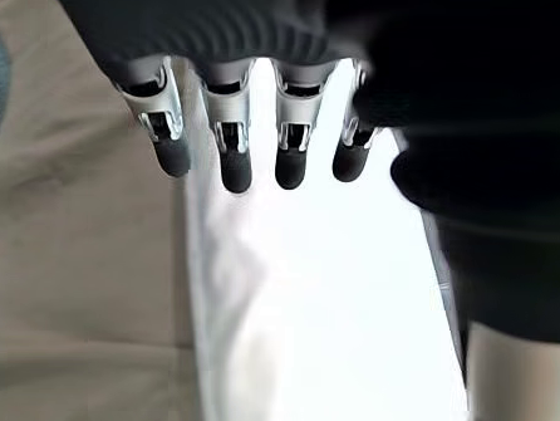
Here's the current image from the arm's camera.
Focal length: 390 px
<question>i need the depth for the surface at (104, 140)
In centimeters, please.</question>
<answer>approx. 39.0cm</answer>
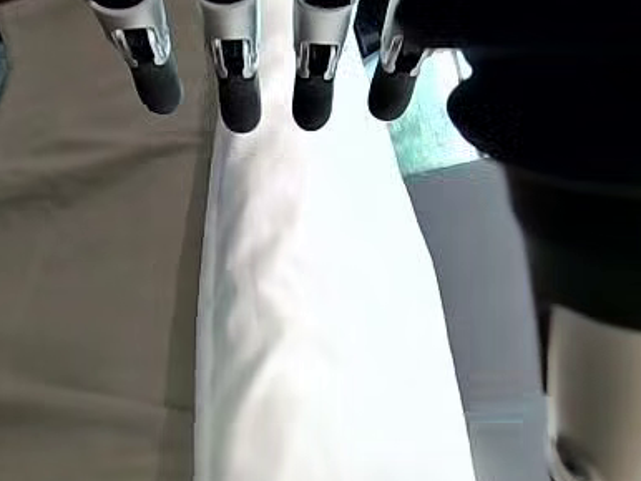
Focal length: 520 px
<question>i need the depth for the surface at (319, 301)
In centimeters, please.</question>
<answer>approx. 38.3cm</answer>
